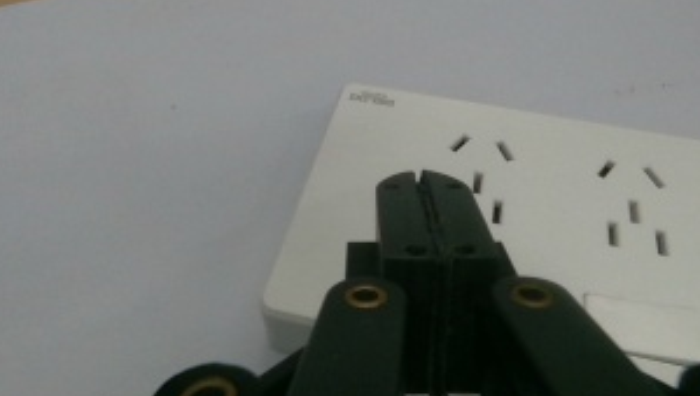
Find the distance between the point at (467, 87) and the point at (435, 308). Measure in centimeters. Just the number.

14.5

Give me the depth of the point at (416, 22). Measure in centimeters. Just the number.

23.4

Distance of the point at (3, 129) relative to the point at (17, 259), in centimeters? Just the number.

6.3

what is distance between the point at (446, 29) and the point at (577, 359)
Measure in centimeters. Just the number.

19.7

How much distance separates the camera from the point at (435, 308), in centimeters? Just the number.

8.1

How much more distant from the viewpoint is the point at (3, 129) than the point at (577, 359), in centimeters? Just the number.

13.3

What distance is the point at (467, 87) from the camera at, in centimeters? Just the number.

20.7

